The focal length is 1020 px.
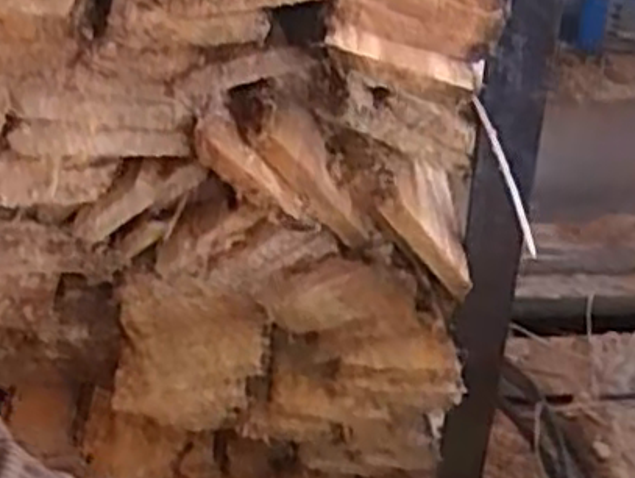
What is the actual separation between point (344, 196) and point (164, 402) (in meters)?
0.193

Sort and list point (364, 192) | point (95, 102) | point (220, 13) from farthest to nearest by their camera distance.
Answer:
point (364, 192) → point (95, 102) → point (220, 13)

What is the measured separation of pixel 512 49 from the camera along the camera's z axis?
53.7 centimetres

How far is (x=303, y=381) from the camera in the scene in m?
0.689

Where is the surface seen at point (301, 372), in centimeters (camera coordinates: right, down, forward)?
(-1.1, 9.1, 69.9)

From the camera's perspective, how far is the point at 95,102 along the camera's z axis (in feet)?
1.811

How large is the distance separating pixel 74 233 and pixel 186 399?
14.5 cm

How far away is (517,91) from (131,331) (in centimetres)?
29.5

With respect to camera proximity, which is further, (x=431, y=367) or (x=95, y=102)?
(x=431, y=367)

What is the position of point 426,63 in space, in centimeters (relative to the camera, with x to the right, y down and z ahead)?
(5.4, -8.7, 50.2)

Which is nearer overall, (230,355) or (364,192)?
(364,192)

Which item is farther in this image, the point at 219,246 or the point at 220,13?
the point at 219,246

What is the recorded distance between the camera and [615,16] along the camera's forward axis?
1258 millimetres

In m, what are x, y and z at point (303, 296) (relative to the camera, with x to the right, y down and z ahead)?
(-0.009, 0.036, 0.645)

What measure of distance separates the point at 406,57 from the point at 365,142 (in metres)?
0.108

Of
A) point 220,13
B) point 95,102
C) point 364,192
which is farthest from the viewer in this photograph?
point 364,192

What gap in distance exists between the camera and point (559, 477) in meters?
1.499

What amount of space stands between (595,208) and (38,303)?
1.277 metres

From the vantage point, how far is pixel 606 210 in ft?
5.778

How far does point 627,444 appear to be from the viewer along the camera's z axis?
1.535 meters

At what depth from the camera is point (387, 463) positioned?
0.810 metres

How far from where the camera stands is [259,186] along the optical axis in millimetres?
564

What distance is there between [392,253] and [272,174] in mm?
104
